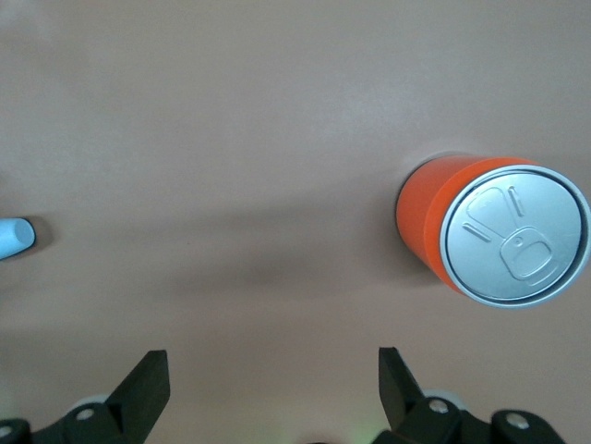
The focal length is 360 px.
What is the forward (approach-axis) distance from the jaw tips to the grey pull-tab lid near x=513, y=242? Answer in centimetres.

About 23.3 cm

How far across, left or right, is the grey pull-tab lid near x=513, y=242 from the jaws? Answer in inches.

Right 10.0 in

